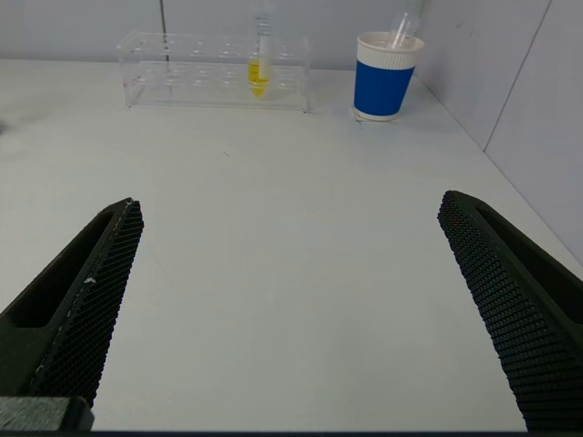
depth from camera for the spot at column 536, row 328 It's about 8.4cm away.
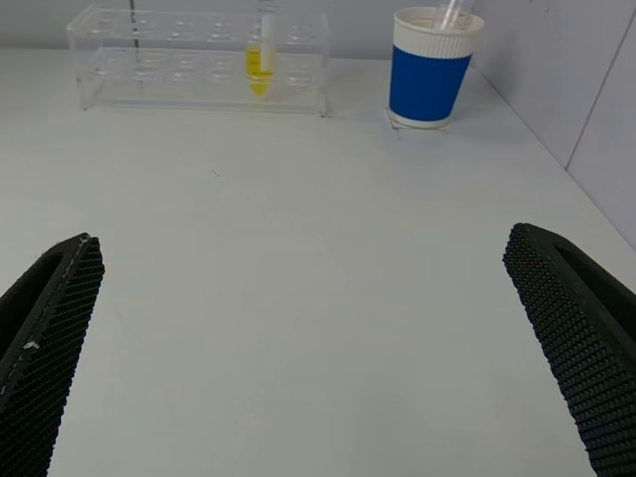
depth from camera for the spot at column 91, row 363 It's about 26.0cm away.
